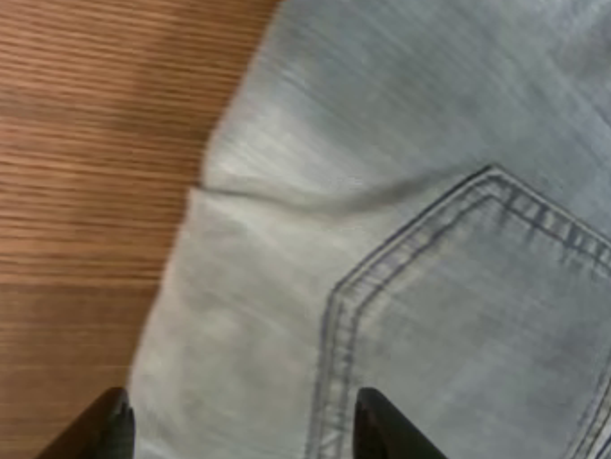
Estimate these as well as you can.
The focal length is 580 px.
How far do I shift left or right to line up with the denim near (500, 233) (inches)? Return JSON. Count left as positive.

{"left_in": -3.9}

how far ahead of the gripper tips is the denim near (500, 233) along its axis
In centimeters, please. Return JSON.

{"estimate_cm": 12.9}

